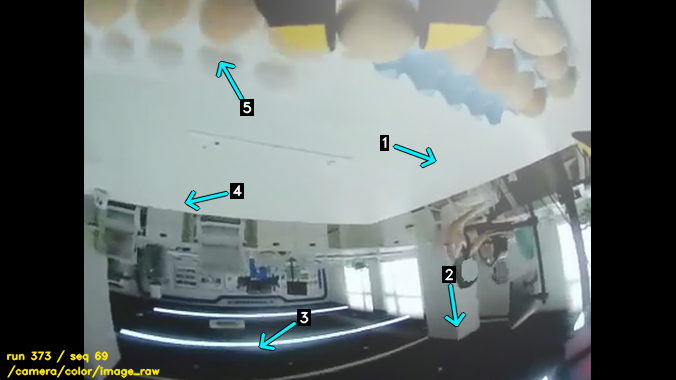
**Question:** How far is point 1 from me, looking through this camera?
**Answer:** ~485 millimetres

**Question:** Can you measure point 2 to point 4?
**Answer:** ~4318 millimetres

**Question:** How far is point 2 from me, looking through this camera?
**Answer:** ~3509 millimetres

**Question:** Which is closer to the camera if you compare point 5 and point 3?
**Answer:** Point 5

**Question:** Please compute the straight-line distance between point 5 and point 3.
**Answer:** ~5067 millimetres

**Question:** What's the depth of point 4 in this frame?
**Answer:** ~706 millimetres

